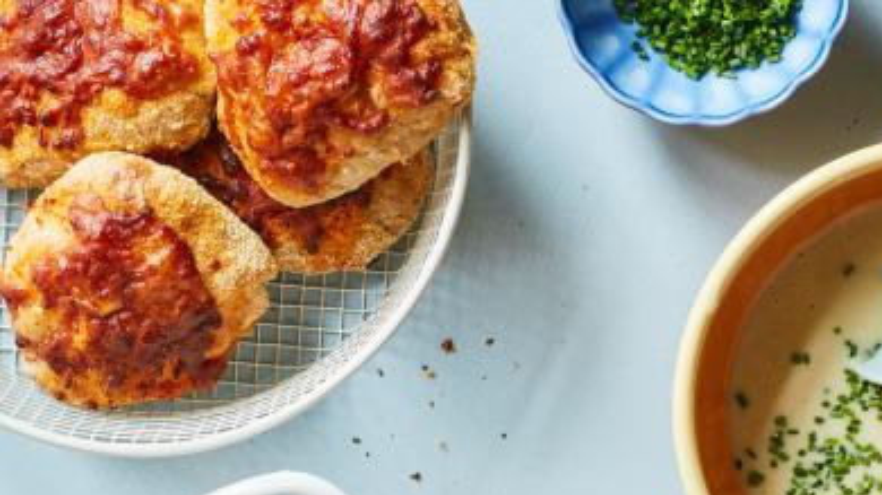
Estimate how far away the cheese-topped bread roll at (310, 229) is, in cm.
55.8
